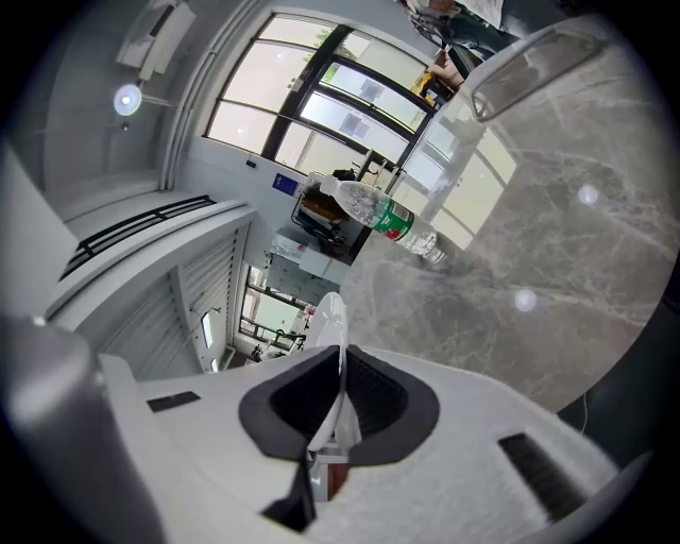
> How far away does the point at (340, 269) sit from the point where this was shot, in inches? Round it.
125 inches
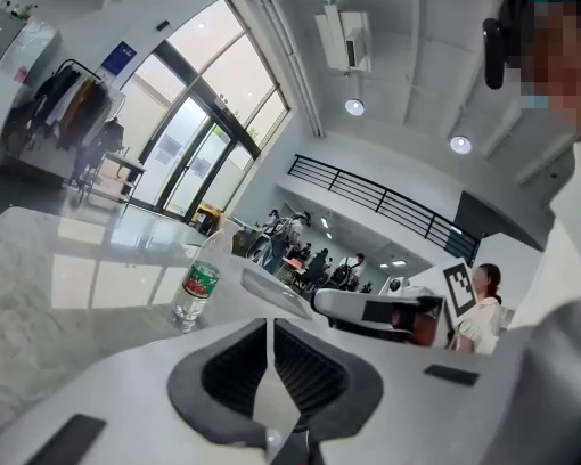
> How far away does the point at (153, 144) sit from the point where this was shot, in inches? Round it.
89 inches
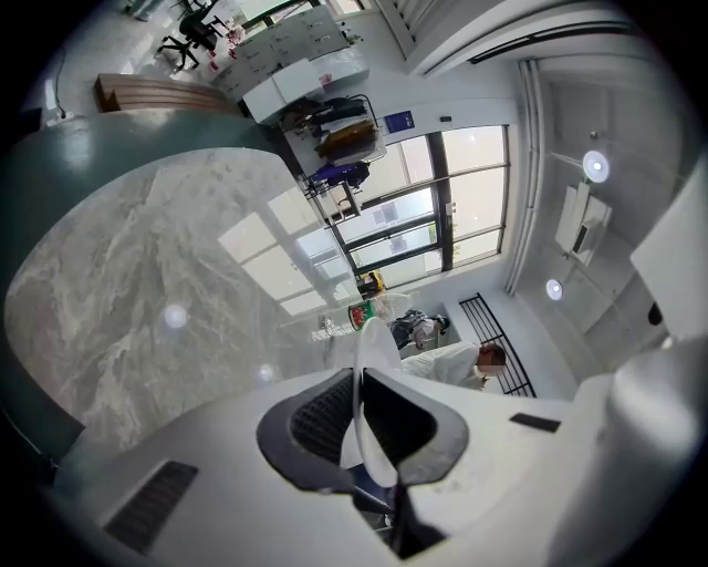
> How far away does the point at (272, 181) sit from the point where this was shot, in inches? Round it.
13 inches
